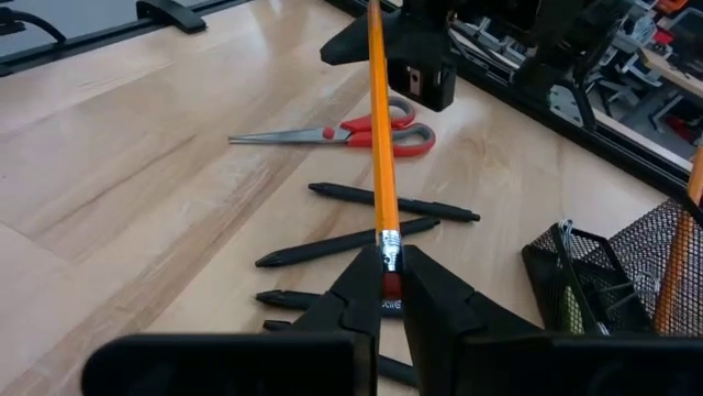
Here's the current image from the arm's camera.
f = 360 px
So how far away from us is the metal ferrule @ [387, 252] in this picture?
Approximately 0.102 m
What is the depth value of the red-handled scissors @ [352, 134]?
Approximately 0.305 m
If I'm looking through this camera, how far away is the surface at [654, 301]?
Approximately 0.233 m
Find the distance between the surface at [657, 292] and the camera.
Approximately 0.234 m
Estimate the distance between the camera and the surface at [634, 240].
Approximately 0.257 m
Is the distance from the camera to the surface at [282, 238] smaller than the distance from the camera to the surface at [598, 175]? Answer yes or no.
Yes
